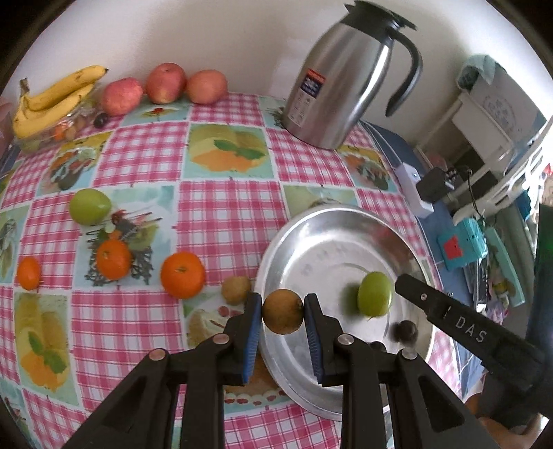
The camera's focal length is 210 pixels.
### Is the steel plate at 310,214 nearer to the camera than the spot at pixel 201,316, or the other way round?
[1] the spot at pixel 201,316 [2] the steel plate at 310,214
1

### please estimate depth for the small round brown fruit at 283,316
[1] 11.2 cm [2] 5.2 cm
1

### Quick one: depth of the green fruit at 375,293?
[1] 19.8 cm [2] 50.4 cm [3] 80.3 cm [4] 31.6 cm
1

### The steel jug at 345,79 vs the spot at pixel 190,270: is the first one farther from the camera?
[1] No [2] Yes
2

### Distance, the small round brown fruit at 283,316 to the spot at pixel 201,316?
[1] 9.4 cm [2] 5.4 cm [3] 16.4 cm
1

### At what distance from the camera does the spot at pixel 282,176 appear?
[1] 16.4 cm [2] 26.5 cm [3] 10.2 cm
2

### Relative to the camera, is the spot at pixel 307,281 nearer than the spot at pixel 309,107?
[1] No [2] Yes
2

